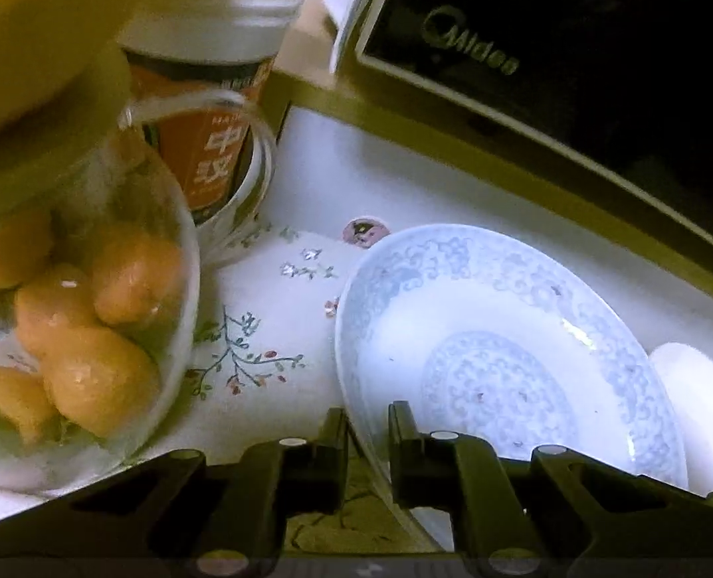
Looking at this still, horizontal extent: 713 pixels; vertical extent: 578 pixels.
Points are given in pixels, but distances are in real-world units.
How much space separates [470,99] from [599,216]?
13.4 centimetres

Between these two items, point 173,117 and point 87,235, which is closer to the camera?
point 87,235

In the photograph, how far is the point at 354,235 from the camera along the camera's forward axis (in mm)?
294

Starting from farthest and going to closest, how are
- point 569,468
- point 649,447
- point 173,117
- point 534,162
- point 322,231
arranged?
point 322,231, point 534,162, point 649,447, point 173,117, point 569,468

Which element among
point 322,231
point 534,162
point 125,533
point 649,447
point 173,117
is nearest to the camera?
point 125,533

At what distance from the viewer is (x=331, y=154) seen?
259 millimetres

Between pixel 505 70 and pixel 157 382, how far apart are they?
167 millimetres

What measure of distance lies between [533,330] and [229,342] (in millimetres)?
140

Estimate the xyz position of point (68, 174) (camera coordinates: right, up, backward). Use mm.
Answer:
(-65, 26, -95)

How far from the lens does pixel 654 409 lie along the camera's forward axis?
197 millimetres

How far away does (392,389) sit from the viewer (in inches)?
7.16

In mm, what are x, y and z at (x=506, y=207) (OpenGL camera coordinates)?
(85, 47, -270)

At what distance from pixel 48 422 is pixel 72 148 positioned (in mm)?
89

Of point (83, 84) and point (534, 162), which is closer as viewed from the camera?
point (83, 84)

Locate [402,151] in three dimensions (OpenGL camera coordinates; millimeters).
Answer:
(24, 73, -254)

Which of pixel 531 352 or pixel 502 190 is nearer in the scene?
pixel 531 352

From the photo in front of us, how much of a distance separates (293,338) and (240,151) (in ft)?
0.299

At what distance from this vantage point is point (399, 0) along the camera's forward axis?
152 millimetres

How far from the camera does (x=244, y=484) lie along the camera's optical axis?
8.1 cm

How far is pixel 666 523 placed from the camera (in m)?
0.059

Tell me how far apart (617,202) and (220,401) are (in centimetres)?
24.7

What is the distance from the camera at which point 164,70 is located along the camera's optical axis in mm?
151

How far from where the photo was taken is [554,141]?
18.7cm
